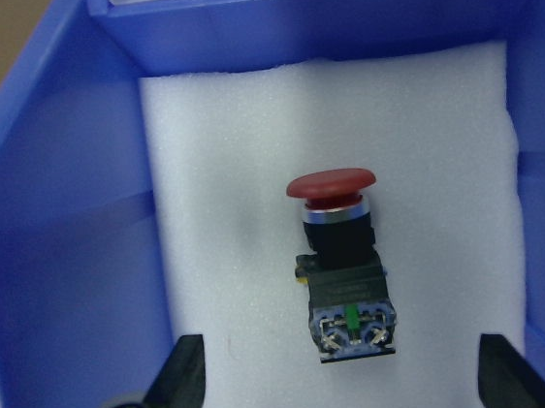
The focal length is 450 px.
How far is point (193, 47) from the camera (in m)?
0.195
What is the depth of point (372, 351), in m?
0.190
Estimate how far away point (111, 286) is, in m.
0.169
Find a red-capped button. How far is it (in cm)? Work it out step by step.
Location: (329, 189)
Edges: (288, 195), (372, 183)
Apparent span = √((372 - 288)² + (195 - 183)²) = 85 px
Real span ≈ 3.4 cm
Depth = focal length · real span / apparent span = 450 · 3.4 / 85 = 18.0 cm
